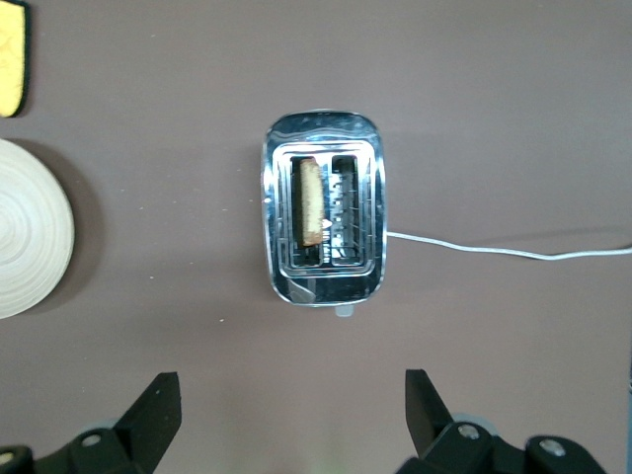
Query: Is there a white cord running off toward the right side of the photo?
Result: Yes, there is.
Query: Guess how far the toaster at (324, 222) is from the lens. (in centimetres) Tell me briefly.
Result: Depth: 48.1 centimeters.
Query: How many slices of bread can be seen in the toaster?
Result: There is one slice of bread in the toaster.
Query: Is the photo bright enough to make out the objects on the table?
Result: Yes, the lighting is soft but bright enough to see the objects clearly.
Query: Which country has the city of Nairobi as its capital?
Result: Nairobi is the capital of Kenya.
